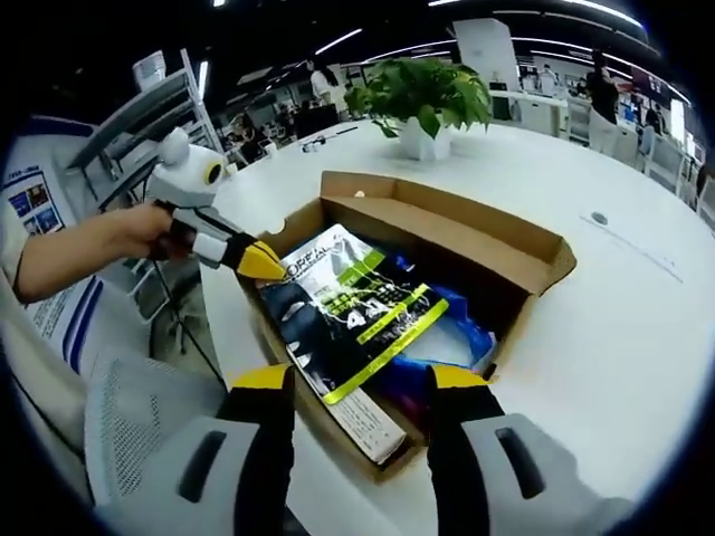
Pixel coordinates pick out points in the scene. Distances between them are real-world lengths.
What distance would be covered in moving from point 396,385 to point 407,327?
1.74 inches

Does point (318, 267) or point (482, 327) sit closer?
point (482, 327)

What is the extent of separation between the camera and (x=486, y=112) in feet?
1.37

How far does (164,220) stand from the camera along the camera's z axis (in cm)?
17.2

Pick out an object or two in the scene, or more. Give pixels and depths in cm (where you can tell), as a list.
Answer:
- open cardboard shoe box (469, 229): 30.0 cm
- grey mesh chair (123, 436)
- potted plant (430, 101): 41.9 cm

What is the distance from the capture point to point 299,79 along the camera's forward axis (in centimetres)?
474.3

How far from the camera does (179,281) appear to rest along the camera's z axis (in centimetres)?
124.6

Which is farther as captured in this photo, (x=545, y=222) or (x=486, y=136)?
(x=486, y=136)

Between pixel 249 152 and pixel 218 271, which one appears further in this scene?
pixel 249 152

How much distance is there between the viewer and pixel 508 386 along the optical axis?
16.0 cm

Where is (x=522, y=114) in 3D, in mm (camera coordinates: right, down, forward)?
(1975, -1811, 1895)

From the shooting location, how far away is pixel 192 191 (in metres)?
0.18

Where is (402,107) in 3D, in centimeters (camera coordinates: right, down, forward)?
(10.0, -35.7, 44.6)

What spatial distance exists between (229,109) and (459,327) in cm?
699.9

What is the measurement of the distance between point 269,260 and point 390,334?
0.13 m

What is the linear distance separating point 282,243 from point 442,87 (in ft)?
1.58

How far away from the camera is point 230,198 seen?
84.4cm

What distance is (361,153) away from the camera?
0.75 meters
